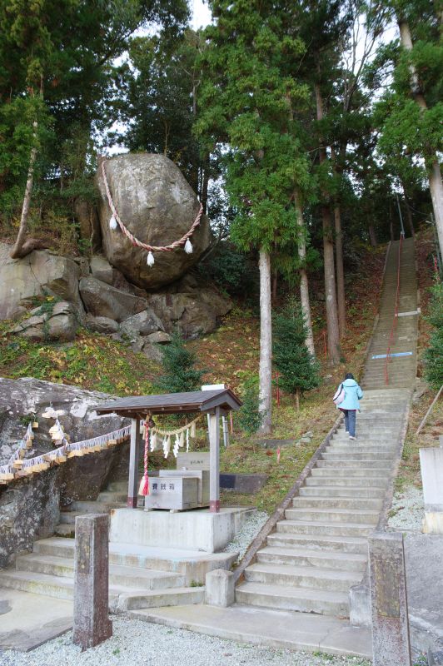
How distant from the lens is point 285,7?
15.3 metres

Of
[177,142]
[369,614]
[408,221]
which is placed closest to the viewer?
[369,614]

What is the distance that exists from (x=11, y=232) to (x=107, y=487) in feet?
37.4

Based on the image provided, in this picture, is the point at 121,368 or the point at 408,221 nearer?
the point at 121,368

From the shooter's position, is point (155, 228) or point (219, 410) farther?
point (155, 228)

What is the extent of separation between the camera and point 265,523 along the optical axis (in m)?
7.43

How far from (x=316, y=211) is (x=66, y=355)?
16214mm

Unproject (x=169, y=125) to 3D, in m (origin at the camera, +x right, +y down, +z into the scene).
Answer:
(-2.39, -9.55, 20.47)

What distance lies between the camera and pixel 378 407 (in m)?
11.9

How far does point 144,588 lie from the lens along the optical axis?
574 centimetres

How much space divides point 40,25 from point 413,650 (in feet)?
47.8

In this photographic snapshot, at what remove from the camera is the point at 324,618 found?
5016mm

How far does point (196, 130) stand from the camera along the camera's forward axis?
538 inches

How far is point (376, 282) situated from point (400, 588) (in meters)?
22.2

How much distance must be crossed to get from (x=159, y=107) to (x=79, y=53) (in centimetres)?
540

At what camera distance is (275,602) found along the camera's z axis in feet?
17.9

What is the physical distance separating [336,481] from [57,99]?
17.2 m

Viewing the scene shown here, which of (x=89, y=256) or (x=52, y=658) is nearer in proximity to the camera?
(x=52, y=658)

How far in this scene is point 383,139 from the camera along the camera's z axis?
13.1 m

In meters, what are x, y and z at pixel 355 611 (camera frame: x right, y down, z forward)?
(1.41, 2.94, 4.71)

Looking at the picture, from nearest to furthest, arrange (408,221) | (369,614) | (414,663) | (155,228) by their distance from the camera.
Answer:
(414,663)
(369,614)
(155,228)
(408,221)

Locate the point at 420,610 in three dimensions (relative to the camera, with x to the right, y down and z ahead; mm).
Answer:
(2046, 2848, 4566)

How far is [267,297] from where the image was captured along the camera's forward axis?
41.8 ft
